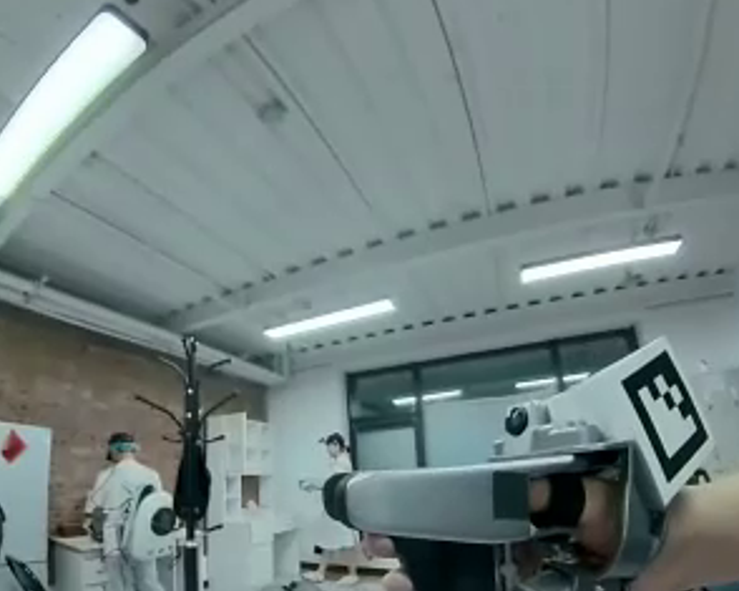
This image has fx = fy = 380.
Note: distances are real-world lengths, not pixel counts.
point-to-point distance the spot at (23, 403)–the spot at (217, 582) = 2.65 meters
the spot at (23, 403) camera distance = 2.07 meters
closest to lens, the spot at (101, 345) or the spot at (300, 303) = The spot at (101, 345)
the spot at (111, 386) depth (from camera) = 2.89 meters
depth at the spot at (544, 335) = 4.50 meters
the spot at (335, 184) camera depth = 2.46 meters
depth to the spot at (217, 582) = 2.96 meters
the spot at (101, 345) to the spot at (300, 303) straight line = 1.99 meters
